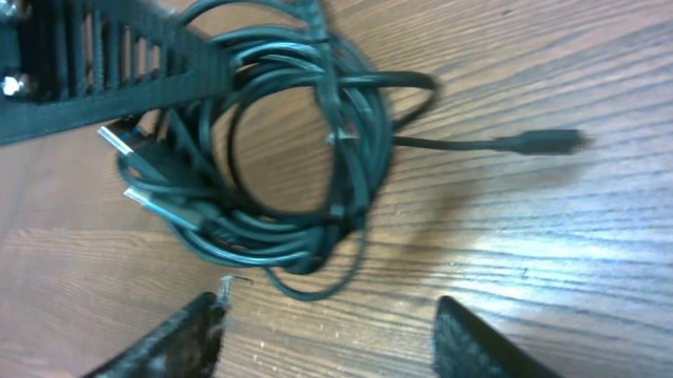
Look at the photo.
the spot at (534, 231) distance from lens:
18 cm
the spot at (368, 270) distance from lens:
22 cm
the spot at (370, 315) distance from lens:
21 cm
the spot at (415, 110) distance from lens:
24 cm
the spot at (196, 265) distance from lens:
32 cm
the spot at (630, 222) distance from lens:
16 cm
